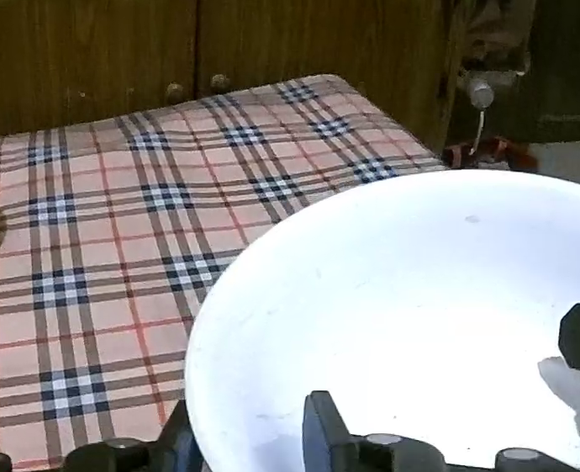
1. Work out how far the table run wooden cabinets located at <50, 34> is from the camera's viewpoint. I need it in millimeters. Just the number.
702
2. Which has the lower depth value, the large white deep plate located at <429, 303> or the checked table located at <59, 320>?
large white deep plate
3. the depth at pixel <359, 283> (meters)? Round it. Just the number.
0.20
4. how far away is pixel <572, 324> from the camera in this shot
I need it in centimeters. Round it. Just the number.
17
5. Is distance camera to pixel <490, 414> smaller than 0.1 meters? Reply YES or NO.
NO
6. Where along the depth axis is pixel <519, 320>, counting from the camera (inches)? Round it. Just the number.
8
